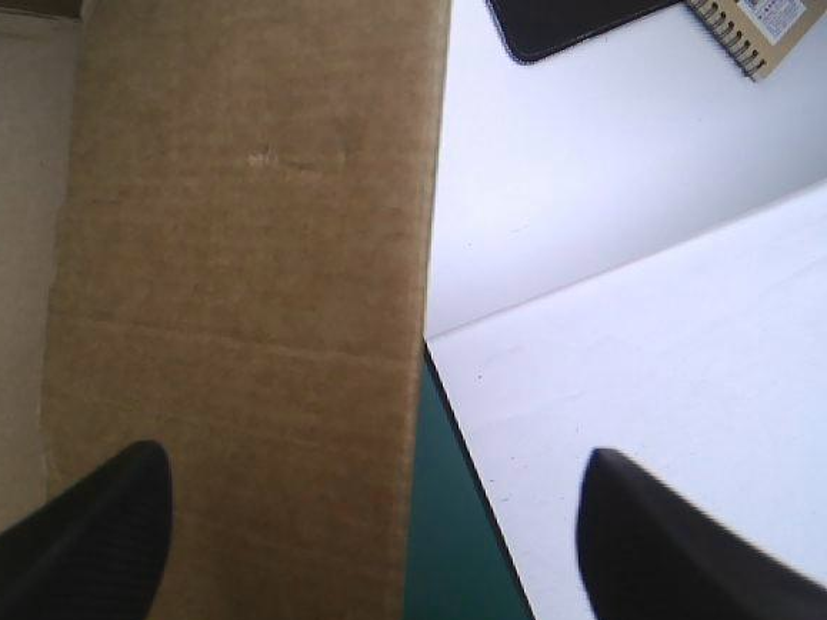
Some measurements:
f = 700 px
In the gripper's frame, the spiral notebook @ (759,32) sits relative to its pointing line, up or down, at eight centimetres up.
To reach the spiral notebook @ (759,32), the hand has to go right.
